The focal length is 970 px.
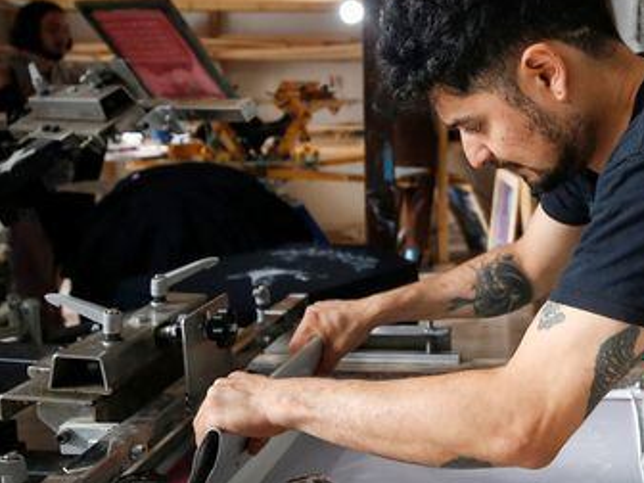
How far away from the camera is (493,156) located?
45.6 inches

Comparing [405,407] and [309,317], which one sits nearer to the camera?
[405,407]

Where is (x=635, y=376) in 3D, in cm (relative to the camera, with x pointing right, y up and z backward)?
(47, -20, -142)

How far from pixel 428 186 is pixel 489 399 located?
14.0 feet

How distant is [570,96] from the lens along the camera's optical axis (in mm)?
1097

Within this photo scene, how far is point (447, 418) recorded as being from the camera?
3.05ft

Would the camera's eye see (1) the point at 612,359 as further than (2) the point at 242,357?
No

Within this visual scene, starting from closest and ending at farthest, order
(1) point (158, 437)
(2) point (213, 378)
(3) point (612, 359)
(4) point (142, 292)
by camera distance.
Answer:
(3) point (612, 359), (1) point (158, 437), (2) point (213, 378), (4) point (142, 292)

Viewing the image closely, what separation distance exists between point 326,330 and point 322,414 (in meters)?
0.42

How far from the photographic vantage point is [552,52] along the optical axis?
3.53 ft

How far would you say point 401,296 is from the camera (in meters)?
1.54

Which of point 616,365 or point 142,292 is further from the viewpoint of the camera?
point 142,292

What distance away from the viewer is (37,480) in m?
1.12

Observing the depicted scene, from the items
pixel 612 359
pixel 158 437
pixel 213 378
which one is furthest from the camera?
pixel 213 378

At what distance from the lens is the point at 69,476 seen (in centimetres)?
93

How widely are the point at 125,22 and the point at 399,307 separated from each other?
118 cm

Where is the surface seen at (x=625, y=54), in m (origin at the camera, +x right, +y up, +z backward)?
(0.36, 0.22, -1.13)

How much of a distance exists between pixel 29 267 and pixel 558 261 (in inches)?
109

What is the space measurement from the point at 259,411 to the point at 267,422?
15mm

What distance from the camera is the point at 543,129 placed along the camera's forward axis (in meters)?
1.11

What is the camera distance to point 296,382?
1033mm

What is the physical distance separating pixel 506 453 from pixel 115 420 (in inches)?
18.0

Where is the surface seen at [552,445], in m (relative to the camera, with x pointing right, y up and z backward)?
(0.22, -0.20, -0.91)
